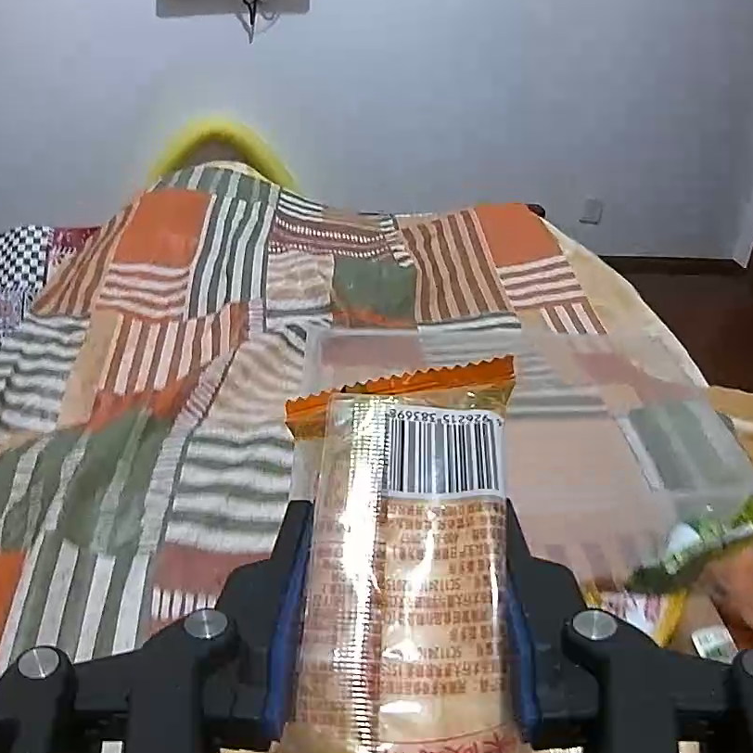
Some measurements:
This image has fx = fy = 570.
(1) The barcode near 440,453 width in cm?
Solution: Around 2.1 cm, I'd say.
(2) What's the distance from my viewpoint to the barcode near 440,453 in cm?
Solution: Maybe 10.4 cm.
